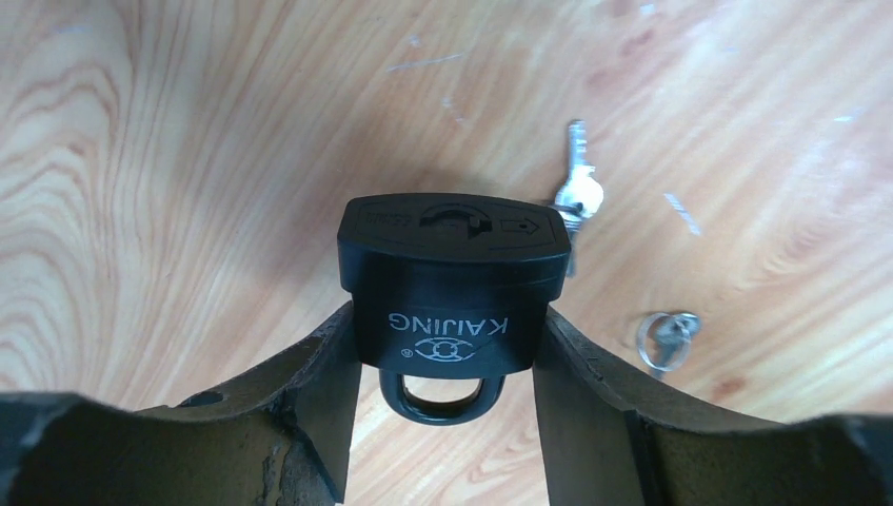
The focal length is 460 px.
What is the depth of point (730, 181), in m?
0.153
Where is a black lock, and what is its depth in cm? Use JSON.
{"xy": [454, 258], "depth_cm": 10.7}
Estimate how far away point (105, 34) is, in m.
0.117
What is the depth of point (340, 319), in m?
0.122
